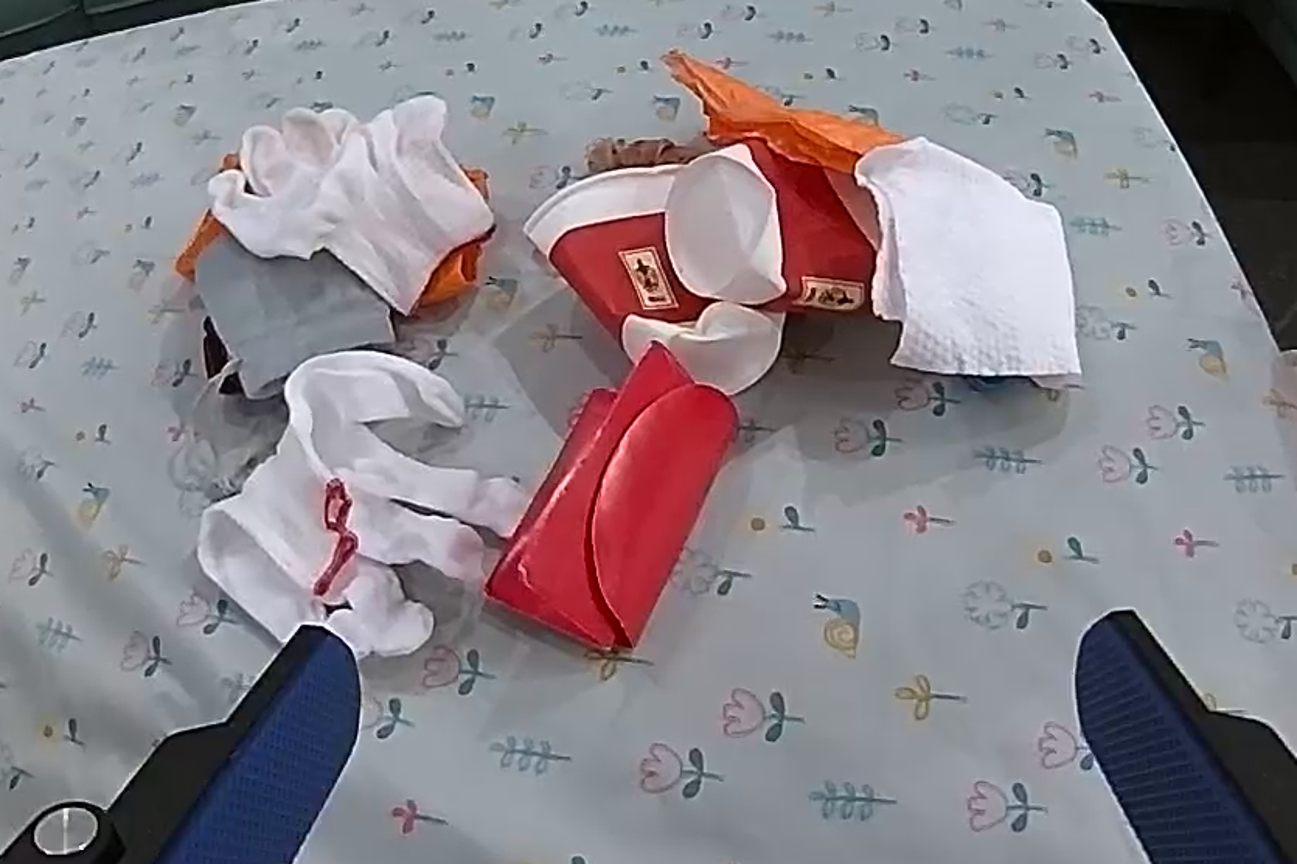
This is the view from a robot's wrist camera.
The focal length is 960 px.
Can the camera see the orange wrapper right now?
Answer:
Yes
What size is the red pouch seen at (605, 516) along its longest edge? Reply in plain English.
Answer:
around 0.092 metres
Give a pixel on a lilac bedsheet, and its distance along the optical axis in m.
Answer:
No lilac bedsheet in view, so I can't say.
